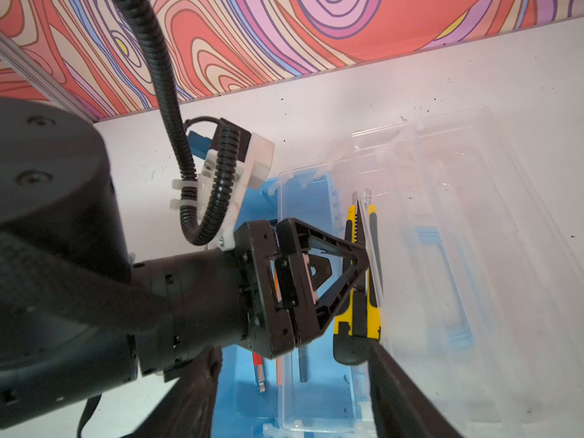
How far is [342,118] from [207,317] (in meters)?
0.41

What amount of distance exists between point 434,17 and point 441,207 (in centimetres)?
35.9

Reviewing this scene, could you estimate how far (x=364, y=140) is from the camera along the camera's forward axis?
0.41 m

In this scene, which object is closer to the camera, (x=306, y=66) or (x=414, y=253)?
(x=414, y=253)

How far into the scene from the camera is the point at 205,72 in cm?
58.5

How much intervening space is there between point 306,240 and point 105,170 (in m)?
0.11

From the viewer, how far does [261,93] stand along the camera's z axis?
0.55 meters

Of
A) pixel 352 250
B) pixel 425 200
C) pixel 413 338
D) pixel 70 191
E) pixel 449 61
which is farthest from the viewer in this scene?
pixel 449 61

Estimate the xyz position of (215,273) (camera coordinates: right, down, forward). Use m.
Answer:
(-0.044, 0.028, 0.138)

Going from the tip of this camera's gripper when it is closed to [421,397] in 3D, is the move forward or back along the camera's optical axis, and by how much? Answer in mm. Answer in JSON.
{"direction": "back", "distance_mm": 28}

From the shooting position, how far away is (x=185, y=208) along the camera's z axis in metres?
0.15

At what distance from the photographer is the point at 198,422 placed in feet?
0.25

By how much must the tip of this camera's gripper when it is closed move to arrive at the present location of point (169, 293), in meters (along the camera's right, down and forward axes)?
(-0.060, -0.015, 0.029)

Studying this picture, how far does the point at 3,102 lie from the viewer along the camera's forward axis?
0.07 metres

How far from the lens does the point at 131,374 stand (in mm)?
113

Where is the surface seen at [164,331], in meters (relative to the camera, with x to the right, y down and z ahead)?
(-0.062, 0.051, 0.118)

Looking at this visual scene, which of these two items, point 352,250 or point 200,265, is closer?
point 200,265

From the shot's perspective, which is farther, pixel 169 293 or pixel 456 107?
pixel 456 107

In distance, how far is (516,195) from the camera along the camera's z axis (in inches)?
12.12

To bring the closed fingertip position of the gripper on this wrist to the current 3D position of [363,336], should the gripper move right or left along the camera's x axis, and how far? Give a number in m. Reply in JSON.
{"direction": "right", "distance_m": 0.061}

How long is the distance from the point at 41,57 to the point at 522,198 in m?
1.01

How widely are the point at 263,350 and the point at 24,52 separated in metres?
0.91

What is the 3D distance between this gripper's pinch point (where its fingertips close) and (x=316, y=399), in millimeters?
223

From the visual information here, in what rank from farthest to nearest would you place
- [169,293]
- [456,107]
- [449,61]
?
[449,61], [456,107], [169,293]

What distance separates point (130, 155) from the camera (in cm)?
58.2

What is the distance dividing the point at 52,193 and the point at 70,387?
0.09 meters

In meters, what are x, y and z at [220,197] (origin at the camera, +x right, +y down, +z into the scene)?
(-0.037, -0.011, 0.125)
